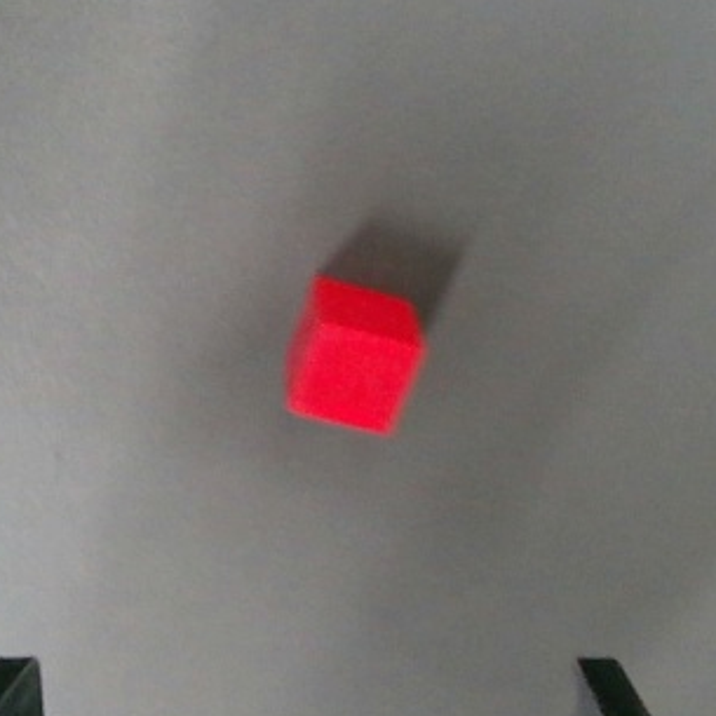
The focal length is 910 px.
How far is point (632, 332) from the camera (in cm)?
32.9
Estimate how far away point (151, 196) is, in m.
0.290
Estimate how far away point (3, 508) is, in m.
0.351
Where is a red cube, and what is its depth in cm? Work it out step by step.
Location: (360, 346)
Opposite edges: (336, 423), (374, 292)
Size in pixels = √((374 - 336)² + (423 - 292)²) = 136 px
Physical size ≈ 4.5 cm
Depth = focal length × physical size / size in pixels = 910 × 4.5 / 136 = 30.1 cm
